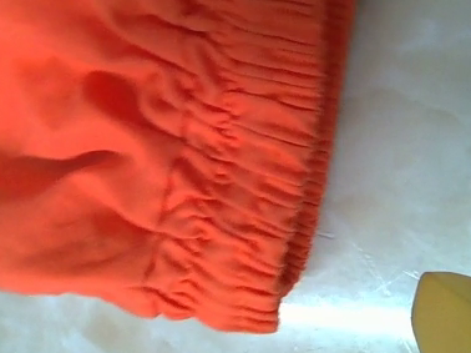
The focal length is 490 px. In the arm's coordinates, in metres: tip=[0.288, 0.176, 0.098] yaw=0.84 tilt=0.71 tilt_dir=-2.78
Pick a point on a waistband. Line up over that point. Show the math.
Waistband: at (283, 132)
Going straight down, the gripper lands at: (292, 225)
Error right in the image ≈ -0.003 m
Error up in the image ≈ 0.024 m
Image right, in the arm's axes = (cos(yaw), sin(yaw)) = (cos(0.84), sin(0.84)) = (0.667, 0.745)
Image up, in the arm's axes = (-sin(yaw), cos(yaw)) = (-0.745, 0.667)
Move = error right * image right + error up * image up = -0.003 * (0.667, 0.745) + 0.024 * (-0.745, 0.667) = (-0.020, 0.014) m
New position = tip + move = (0.288, 0.176) + (-0.020, 0.014) = (0.268, 0.190) m
Distance to move = sqrt((-0.020)^2 + 0.014^2) = 0.024 m
Already lined up (within 0.02 m)? 0.024 >= 0.02, so no
